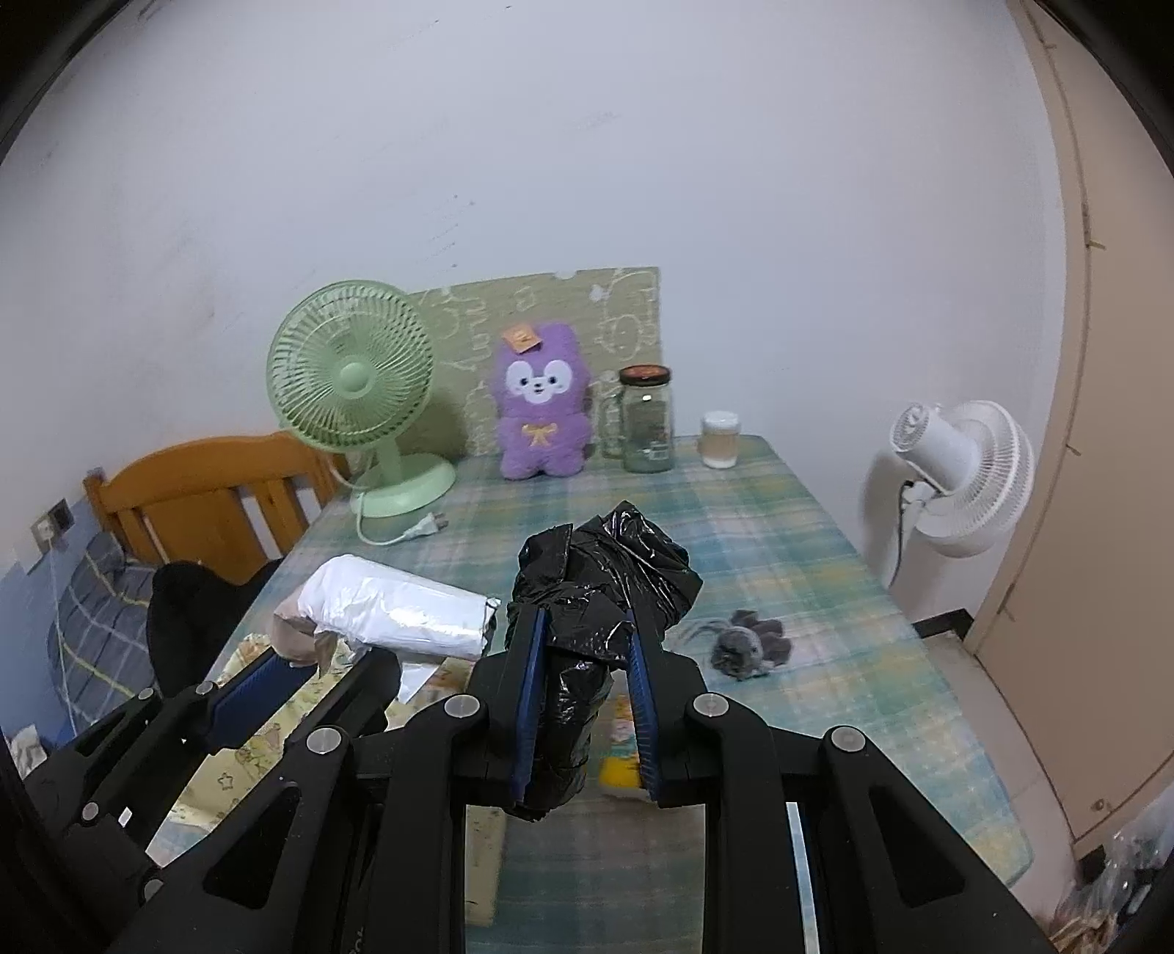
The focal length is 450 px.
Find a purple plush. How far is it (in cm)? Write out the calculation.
Position in the image: (540, 385)
Opposite edges: (497, 403), (584, 397)
Span in the image = √((584 − 497)² + (403 − 397)²) = 87 px
Real span ≈ 12.3 cm
Distance = focal length × real span ÷ span in the image = 450 × 12.3 ÷ 87 = 63.6 cm
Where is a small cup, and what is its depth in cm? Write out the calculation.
Position in the image: (719, 425)
Opposite edges: (715, 468), (721, 411)
Span in the image = √((721 − 715)² + (468 − 411)²) = 57 px
Real span ≈ 8.2 cm
Distance = focal length × real span ÷ span in the image = 450 × 8.2 ÷ 57 = 64.7 cm
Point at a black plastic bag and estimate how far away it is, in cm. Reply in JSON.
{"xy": [588, 574], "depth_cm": 13.3}
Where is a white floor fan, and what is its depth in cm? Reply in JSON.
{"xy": [955, 452], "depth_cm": 54.1}
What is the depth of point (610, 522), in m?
0.148
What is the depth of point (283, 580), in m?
0.475
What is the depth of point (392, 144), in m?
0.471
